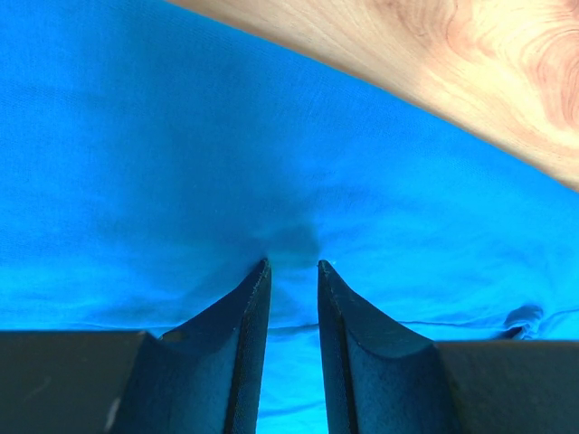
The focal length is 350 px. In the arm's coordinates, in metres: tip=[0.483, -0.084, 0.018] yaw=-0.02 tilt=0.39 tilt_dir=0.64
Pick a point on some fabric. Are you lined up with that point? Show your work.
Fabric: at (177, 151)
Where the gripper would land: (288, 259)
Gap right in the picture ≈ -0.037 m
Gap up in the picture ≈ 0.056 m
Picture right, in the arm's axes = (cos(yaw), sin(yaw)) = (cos(-0.02), sin(-0.02)) = (1.000, -0.020)
Picture up, in the arm's axes = (-sin(yaw), cos(yaw)) = (0.020, 1.000)
Move = gap right × picture right + gap up × picture up = -0.037 × (1.000, -0.020) + 0.056 × (0.020, 1.000) = (-0.036, 0.057) m
Target = tip + move = (0.483, -0.084) + (-0.036, 0.057) = (0.447, -0.027) m
Distance to move = √((-0.036)² + 0.057²) = 0.067 m
Lined up (within 0.02 m)? 0.067 ≥ 0.02, so no
